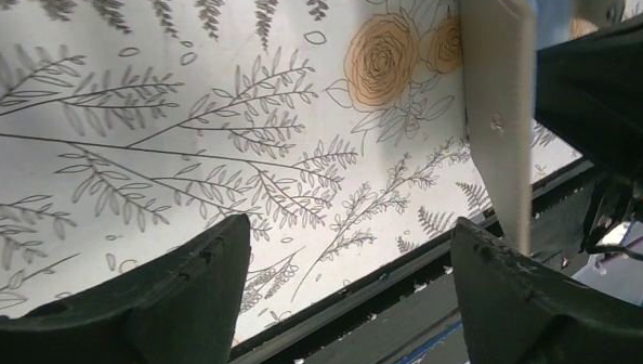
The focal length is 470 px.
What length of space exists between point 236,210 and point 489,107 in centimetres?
11.5

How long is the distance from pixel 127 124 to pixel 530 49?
13.1 cm

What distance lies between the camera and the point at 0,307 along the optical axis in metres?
0.14

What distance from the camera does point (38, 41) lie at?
0.387 ft

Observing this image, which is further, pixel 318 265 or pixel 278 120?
pixel 318 265

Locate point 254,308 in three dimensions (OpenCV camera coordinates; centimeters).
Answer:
(-2.8, 5.4, 20.6)

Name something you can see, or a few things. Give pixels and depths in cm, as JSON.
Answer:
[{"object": "holder", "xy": [499, 107], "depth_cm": 18.5}]

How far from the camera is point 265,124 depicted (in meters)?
0.17

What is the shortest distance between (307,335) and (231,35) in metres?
0.16

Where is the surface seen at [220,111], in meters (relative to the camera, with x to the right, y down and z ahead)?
(-0.033, -0.023, 0.155)

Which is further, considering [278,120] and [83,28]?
[278,120]

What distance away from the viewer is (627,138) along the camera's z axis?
0.19m

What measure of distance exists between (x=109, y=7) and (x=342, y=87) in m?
0.09

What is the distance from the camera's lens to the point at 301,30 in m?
0.16

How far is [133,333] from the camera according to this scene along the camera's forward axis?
74 mm

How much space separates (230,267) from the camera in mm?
127

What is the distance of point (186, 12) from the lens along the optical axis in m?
0.14

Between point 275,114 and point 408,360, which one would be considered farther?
point 408,360
